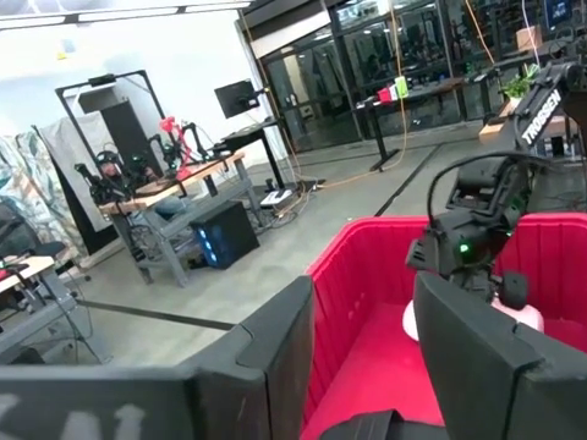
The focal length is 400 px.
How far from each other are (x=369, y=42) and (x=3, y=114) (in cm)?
459.5

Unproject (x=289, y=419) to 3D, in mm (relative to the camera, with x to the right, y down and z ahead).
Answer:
(-1, 37, 72)

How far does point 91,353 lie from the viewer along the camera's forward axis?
331.5cm

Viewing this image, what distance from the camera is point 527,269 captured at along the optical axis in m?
0.651

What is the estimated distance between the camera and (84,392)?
0.036m

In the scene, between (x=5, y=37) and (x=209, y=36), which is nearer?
(x=5, y=37)

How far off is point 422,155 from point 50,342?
171.30 inches

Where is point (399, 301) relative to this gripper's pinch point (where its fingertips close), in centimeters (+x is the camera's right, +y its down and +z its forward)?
(20.8, 15.5, 72.7)

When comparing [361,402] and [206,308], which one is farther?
[206,308]

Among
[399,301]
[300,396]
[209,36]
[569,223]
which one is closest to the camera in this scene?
[300,396]

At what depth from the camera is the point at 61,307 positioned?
9.730 ft

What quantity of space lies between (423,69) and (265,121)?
219.5 centimetres

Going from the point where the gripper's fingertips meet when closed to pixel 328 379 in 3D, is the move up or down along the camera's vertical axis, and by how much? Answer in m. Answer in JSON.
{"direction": "down", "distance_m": 0.261}

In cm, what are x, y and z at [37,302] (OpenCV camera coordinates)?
(-181.9, 59.1, 298.6)

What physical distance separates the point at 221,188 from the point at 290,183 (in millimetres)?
1188

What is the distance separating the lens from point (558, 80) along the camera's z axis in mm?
512

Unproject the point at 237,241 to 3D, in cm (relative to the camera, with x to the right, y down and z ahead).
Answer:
(-55.6, 21.9, 411.5)

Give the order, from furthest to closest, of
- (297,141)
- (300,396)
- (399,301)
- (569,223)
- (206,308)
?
(297,141)
(206,308)
(399,301)
(569,223)
(300,396)

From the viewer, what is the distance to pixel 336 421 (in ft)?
2.068

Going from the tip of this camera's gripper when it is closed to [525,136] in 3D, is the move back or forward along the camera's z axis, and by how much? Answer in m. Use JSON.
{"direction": "forward", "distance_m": 0.384}

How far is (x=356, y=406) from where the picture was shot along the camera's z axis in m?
0.644

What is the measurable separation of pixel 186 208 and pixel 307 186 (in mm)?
1821

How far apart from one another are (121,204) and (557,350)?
12.792ft

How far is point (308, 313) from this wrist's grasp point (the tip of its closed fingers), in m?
0.026

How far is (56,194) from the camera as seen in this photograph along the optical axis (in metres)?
5.232

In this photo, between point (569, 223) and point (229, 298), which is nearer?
point (569, 223)

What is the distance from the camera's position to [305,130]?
645.8cm
